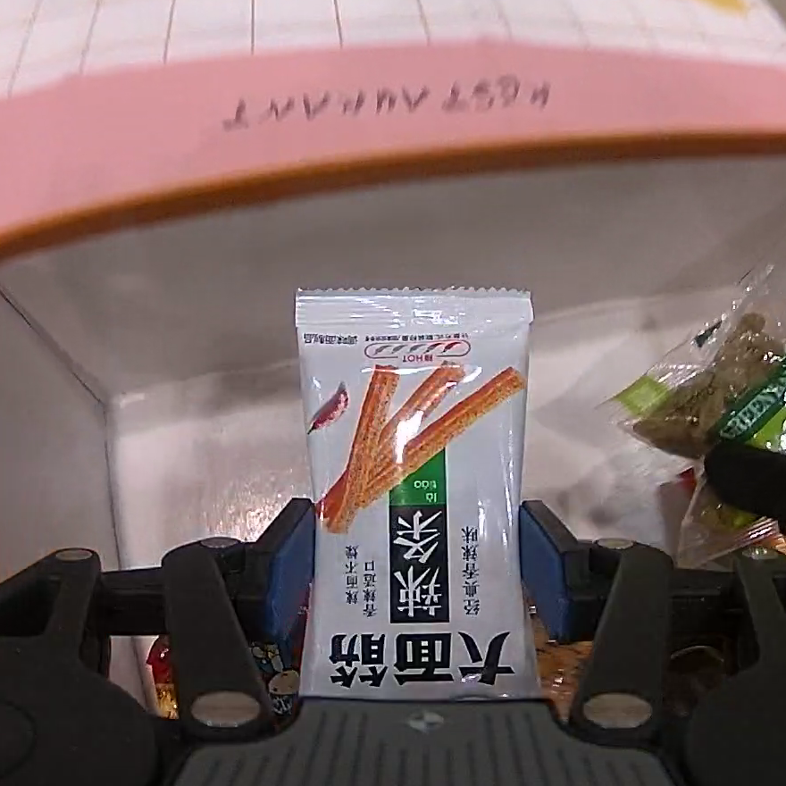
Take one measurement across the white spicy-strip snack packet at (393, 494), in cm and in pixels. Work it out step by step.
Real size ≈ 4.5 cm
Endpoints: (314, 496), (518, 493)
Apparent size = √((518 − 314)² + (496 − 493)²) = 204 px
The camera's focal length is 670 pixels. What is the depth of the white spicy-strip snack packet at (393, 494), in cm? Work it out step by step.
Depth = focal length × real size ÷ apparent size = 670 × 4.5 ÷ 204 = 14.8 cm
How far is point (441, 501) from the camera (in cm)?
14.3
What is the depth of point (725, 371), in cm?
16.5
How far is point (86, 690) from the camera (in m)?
0.058
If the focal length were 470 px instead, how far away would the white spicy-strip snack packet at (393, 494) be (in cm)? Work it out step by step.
Depth = focal length × real size ÷ apparent size = 470 × 4.5 ÷ 204 = 10.4 cm
